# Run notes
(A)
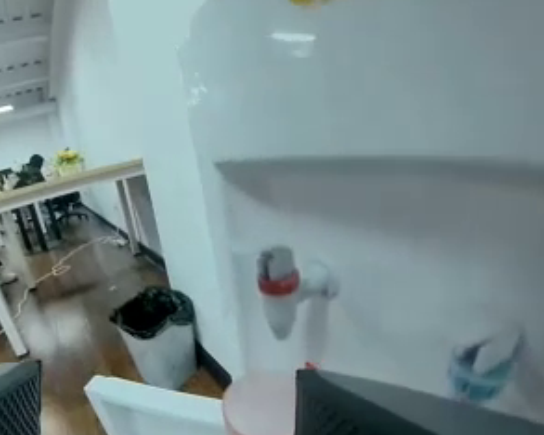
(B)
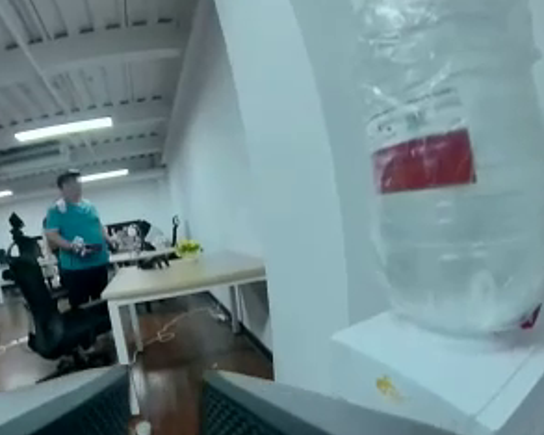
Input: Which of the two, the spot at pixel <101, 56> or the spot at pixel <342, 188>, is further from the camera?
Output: spot at pixel <101, 56>
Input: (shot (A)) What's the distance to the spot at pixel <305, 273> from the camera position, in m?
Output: 0.205
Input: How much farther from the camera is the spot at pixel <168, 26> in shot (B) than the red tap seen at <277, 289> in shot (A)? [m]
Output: 2.171
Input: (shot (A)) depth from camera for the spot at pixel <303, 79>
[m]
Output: 0.129
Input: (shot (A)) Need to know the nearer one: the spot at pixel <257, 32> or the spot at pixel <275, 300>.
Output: spot at pixel <257, 32>
